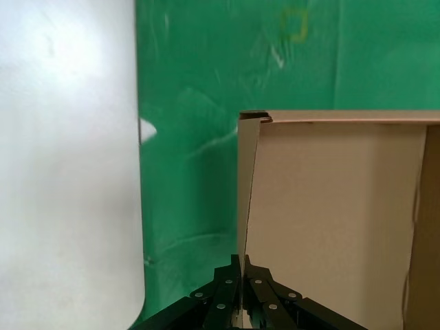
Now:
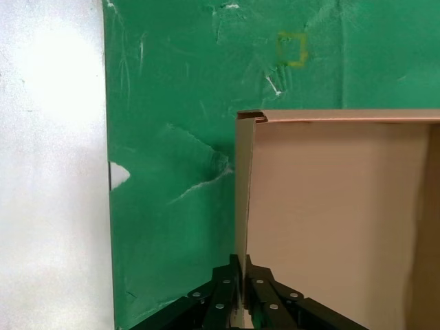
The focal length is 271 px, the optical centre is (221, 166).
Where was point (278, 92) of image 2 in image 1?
[281, 63]
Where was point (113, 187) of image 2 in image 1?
[143, 141]
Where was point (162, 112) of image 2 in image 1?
[183, 77]
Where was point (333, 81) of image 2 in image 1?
[329, 55]
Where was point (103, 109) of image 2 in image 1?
[134, 73]
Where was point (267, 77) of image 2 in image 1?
[272, 49]
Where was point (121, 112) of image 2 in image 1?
[149, 76]
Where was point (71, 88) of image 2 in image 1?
[108, 53]
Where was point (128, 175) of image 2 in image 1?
[155, 131]
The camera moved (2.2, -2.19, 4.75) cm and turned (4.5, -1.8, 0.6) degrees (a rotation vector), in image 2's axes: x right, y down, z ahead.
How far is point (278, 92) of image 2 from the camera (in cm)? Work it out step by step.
Same point in image 1: (281, 63)
Lens distortion: small
Corrected for the turn = (281, 63) rotated by (-4.5, 1.8, -0.6) degrees = (287, 85)
Parallax in x = 287 − 278 = 9 px, too small to triangulate
Depth by eye ≈ 29.2 cm
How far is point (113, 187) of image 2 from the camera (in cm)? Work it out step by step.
Same point in image 1: (143, 141)
Lens distortion: small
Corrected for the turn = (143, 141) rotated by (-4.5, 1.8, -0.6) degrees = (152, 163)
Parallax in x = 152 − 113 = 39 px
Pixels from centre = 152 − 221 = -69 px
Depth = (focal length × move right − pixels from centre × move ahead) / parallax = (271 × 2.2 − (-69) × 4.75) / 39 = (596.2 − (-327.75)) / 39 = 923.95 / 39 = 23.7 cm
